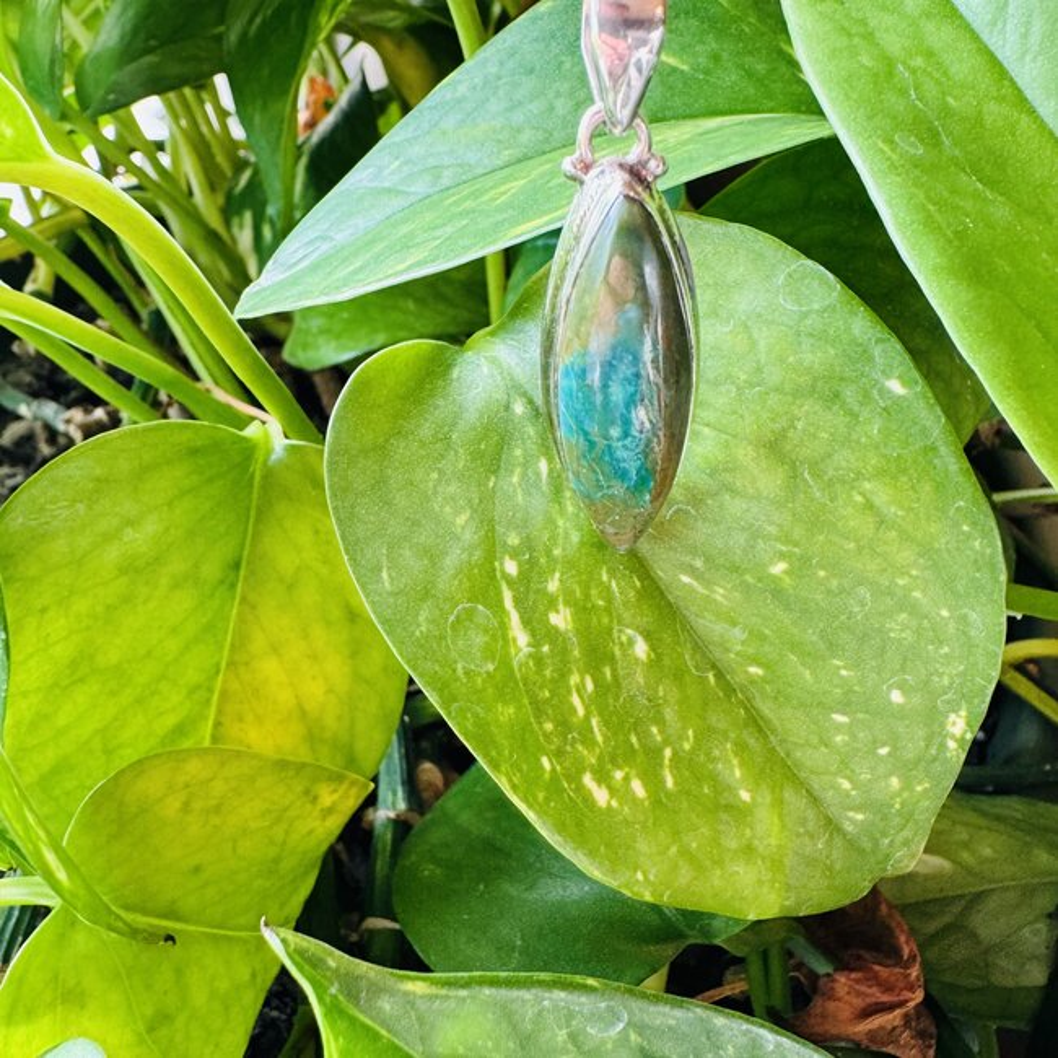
Let me know whether the brown dried leaf at <868, 982> exceeds 3 centimetres in width. (Y/N)

N

Let me know whether the green leaf at <703, 604> exceeds 10 centimetres in width. (Y/N)

N

What's your best estimate of how long the chrysocolla stone at <620, 352> is, in cm? Leave out the unit.

3.3

What's the chrysocolla stone at <620, 352>'s width, in cm? Leave out the unit.

1.2

How do the chrysocolla stone at <620, 352> and the plant stem at <389, 848> compare, which is closer to the camera?

chrysocolla stone

Farther one, the brown dried leaf at <868, 982> or the pendant loop at <632, 160>?

brown dried leaf

